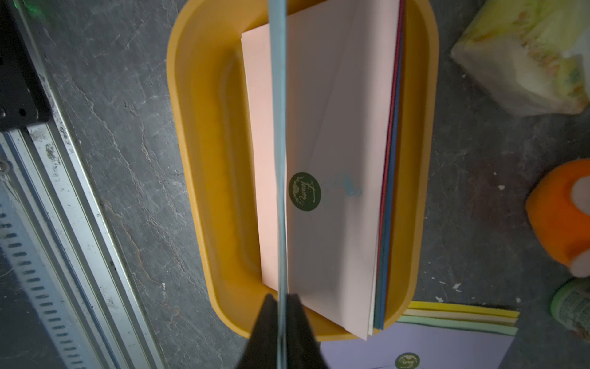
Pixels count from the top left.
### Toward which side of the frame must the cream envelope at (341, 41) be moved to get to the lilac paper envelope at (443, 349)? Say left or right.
right

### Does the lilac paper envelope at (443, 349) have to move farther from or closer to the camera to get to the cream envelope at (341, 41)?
closer

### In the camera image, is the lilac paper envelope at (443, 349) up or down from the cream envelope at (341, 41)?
down

